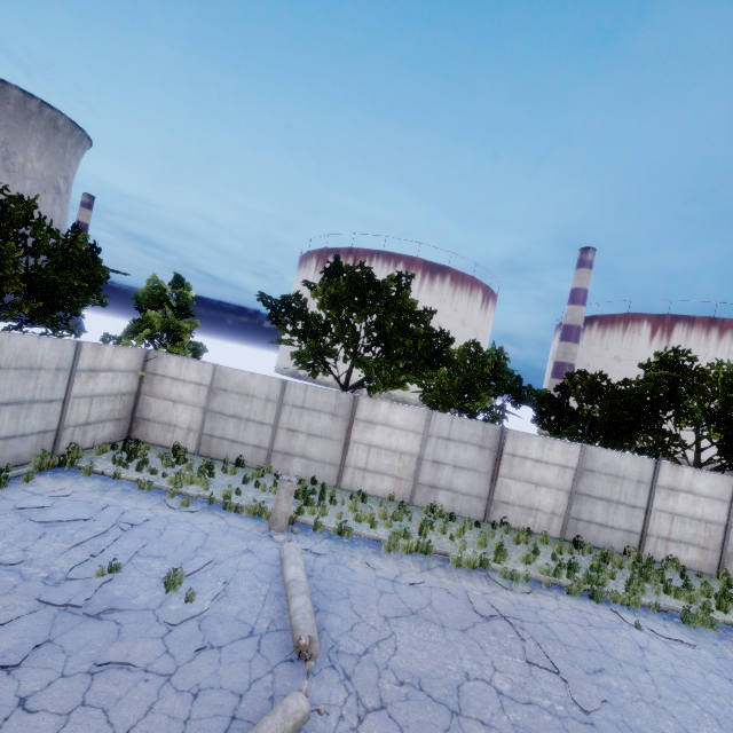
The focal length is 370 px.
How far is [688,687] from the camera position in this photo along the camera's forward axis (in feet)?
23.3

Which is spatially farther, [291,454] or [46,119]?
[46,119]

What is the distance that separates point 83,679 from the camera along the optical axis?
473 centimetres

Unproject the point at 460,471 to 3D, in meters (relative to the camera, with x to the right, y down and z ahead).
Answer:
(3.65, 4.04, 14.14)

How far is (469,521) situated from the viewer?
13672mm

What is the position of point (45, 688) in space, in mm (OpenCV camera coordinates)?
(-3965, 3979, 4523)

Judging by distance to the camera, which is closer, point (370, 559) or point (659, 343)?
point (370, 559)

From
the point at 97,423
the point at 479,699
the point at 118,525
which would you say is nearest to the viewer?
the point at 479,699

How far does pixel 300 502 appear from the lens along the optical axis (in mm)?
12172

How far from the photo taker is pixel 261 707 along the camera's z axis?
4883mm

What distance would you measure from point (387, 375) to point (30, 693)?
1429 cm

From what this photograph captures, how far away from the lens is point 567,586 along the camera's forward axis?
9.72 meters

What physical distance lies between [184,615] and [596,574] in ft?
36.1

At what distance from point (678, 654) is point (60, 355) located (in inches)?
694

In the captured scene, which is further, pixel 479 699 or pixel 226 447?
pixel 226 447

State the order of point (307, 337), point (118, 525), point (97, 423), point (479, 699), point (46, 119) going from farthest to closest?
point (46, 119) → point (307, 337) → point (97, 423) → point (118, 525) → point (479, 699)

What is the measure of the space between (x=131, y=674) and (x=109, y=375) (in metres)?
10.8

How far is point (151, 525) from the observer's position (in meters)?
8.79

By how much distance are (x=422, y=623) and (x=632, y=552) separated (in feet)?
35.6

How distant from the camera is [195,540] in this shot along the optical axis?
28.1 feet

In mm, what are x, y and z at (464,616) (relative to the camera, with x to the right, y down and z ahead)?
(2092, 5345, 7828)

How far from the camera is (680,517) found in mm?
13711

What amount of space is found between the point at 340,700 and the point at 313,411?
9752 millimetres
